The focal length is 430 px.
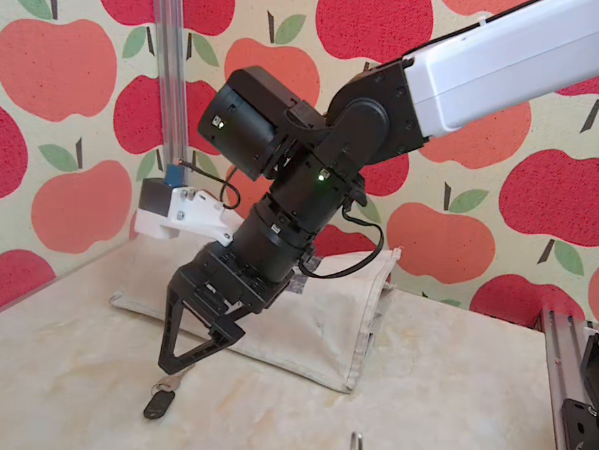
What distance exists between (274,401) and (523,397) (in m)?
0.313

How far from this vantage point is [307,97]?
0.762 m

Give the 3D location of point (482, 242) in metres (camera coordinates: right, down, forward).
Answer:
(0.312, 0.028, 0.699)

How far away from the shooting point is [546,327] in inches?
25.34

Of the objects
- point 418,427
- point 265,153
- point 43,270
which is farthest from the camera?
point 43,270

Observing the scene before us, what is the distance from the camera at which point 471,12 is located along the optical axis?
606 millimetres

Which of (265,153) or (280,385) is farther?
(280,385)

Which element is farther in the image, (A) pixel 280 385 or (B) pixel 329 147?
(A) pixel 280 385

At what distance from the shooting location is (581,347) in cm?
60.4

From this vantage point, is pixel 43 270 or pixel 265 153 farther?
pixel 43 270

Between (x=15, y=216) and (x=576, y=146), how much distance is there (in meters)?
0.812

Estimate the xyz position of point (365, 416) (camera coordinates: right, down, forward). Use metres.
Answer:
(0.078, 0.204, 0.483)

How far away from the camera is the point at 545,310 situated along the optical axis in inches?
26.93

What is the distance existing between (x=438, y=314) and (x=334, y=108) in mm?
446

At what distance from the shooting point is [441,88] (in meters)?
0.293

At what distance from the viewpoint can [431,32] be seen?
2.092ft

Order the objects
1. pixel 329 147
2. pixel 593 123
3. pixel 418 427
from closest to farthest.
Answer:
1. pixel 329 147
2. pixel 418 427
3. pixel 593 123

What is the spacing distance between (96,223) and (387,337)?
527mm

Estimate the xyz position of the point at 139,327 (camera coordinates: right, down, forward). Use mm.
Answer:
(-208, 129, 601)

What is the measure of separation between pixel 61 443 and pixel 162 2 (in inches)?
25.95

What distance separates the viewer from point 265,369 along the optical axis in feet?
1.776

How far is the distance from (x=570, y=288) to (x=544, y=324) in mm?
72

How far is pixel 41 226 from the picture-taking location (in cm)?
69.9
